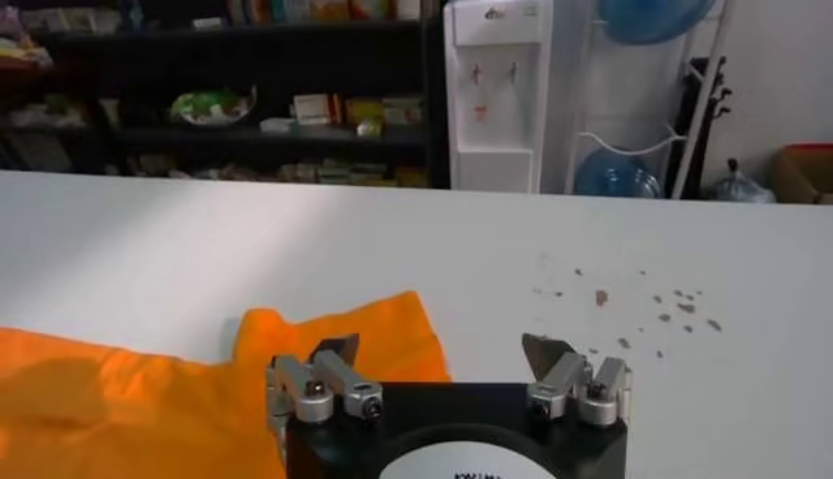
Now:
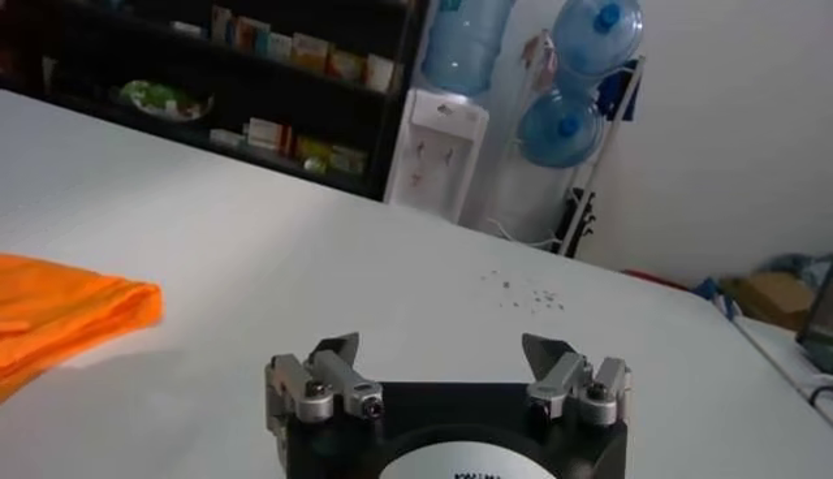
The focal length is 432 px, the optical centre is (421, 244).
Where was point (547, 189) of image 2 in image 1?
[654, 71]
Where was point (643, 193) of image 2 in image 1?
[803, 33]
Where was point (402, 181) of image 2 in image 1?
[465, 118]
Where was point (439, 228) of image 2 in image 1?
[484, 208]
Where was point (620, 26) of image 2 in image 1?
out of view
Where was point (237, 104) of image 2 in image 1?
[279, 86]
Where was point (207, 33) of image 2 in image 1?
[227, 20]
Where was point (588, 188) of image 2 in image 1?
[715, 52]
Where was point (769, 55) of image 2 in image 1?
out of view
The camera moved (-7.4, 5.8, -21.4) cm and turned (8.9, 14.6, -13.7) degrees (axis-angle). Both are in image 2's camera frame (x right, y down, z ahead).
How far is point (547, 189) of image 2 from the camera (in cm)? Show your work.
Match in image 1: (654, 71)
Lens distortion: small
Corrected for the turn = (654, 71) rotated by (-8.9, -14.6, 13.7) degrees = (543, 197)
Parallax in y = 197 - 189 = 8 px, too small to triangulate
Estimated depth ≈ 190.2 cm
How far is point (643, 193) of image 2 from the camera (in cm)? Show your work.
Match in image 1: (803, 33)
Lens distortion: small
Corrected for the turn = (803, 33) rotated by (-8.9, -14.6, 13.7) degrees = (652, 201)
Parallax in x = 652 - 643 = 9 px, too small to triangulate
Estimated depth ≈ 186.3 cm
